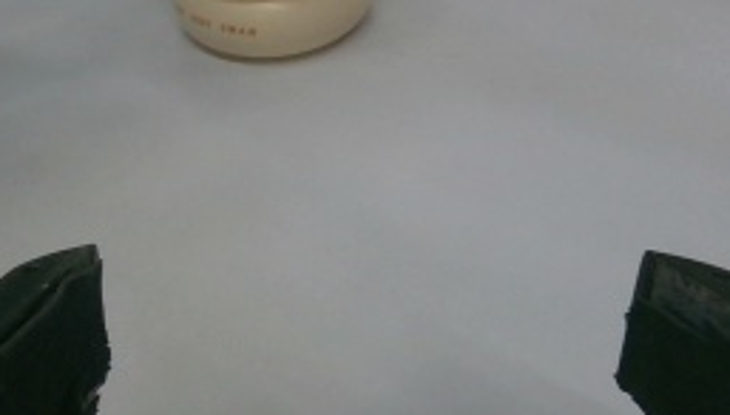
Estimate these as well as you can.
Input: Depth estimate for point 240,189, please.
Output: 23.9 centimeters.
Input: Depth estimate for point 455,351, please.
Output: 18.8 centimeters.
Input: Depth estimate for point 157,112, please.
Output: 27.7 centimeters.
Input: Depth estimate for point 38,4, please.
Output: 35.5 centimeters.
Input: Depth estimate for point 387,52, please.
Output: 31.0 centimeters.
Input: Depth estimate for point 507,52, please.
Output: 30.9 centimeters.
